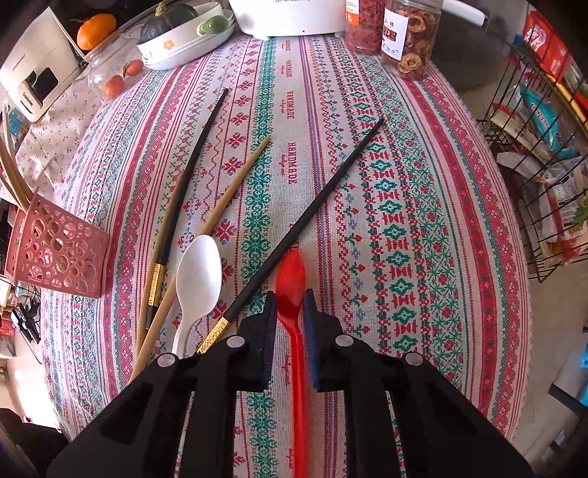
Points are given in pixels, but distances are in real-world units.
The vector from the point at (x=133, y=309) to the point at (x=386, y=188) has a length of 0.219 meters.
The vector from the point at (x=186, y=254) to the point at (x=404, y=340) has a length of 0.150 meters.
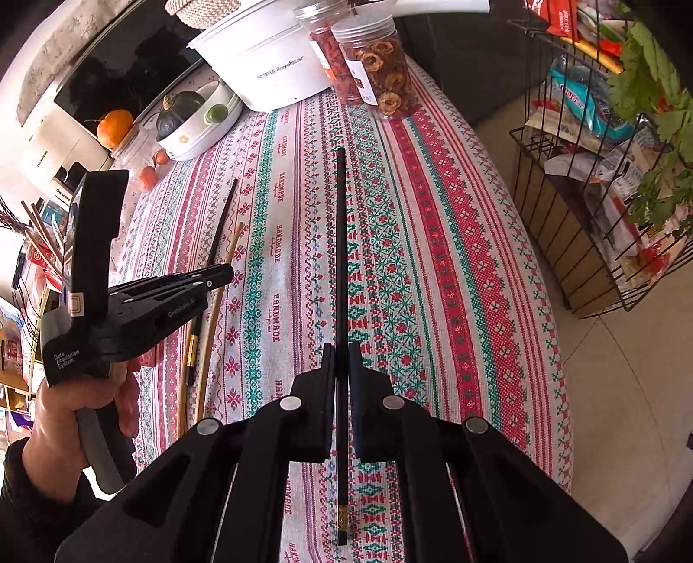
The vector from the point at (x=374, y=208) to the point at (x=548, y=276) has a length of 0.394 meters.
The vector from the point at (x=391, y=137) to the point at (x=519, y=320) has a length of 0.208 meters.
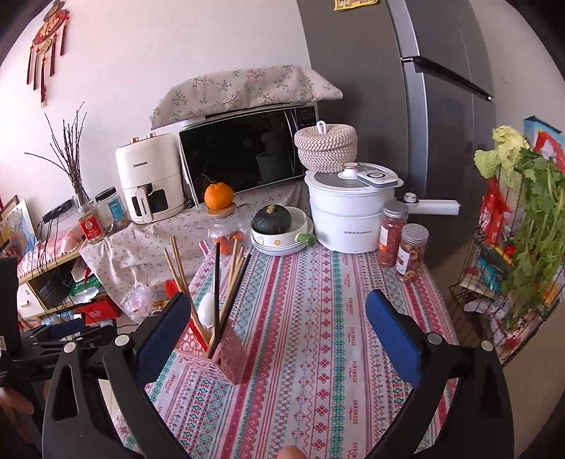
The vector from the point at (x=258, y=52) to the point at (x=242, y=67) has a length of 0.114 meters.
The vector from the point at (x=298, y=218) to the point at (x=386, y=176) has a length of 0.262 meters.
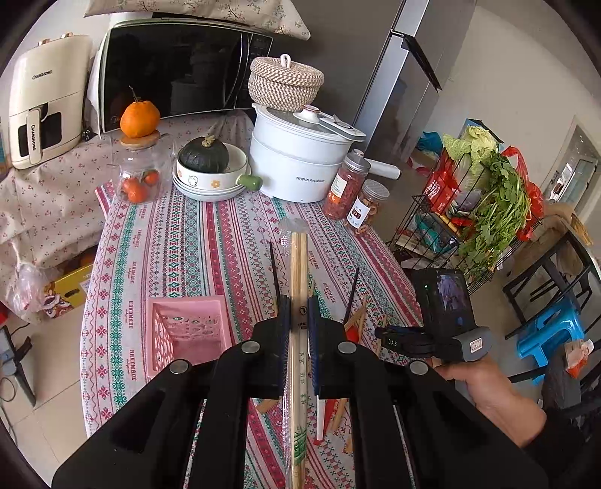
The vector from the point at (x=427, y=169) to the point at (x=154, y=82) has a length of 2.652 meters.
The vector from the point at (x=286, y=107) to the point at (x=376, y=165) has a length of 0.294 meters.
